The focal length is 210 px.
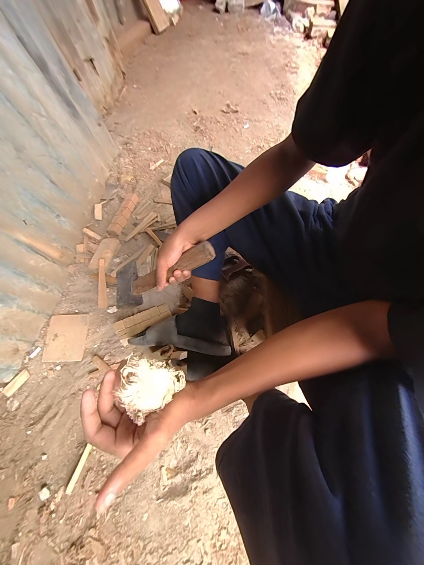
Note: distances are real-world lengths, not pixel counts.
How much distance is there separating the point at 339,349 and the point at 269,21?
2.304 metres

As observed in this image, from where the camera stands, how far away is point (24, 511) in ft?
1.577

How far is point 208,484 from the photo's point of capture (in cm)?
47.2

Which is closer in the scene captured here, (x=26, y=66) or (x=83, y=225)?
(x=26, y=66)

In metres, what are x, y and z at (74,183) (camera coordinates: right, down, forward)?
(-0.493, -0.358, 0.759)

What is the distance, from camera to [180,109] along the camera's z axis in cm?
109.4

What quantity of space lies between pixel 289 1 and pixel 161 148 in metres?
1.568

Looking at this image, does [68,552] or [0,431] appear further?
[0,431]

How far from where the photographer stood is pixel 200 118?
107.8 centimetres

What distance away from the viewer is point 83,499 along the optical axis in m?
0.481

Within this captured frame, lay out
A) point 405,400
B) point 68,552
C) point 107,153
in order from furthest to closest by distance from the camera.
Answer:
point 107,153 → point 68,552 → point 405,400

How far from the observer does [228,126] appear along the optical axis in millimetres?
1039

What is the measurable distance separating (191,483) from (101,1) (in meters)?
1.957

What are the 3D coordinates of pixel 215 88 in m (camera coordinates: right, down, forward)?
(0.021, -1.063, 1.156)

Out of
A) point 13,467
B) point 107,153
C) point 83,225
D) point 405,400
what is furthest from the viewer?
point 107,153

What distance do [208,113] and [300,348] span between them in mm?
1276

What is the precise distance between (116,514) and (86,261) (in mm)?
696

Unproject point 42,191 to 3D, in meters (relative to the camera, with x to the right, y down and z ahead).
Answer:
(-0.527, -0.281, 0.654)

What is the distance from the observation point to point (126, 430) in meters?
0.215

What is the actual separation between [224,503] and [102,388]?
0.470 m

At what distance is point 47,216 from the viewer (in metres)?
0.671

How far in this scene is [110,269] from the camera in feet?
2.407

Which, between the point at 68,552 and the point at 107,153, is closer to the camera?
the point at 68,552
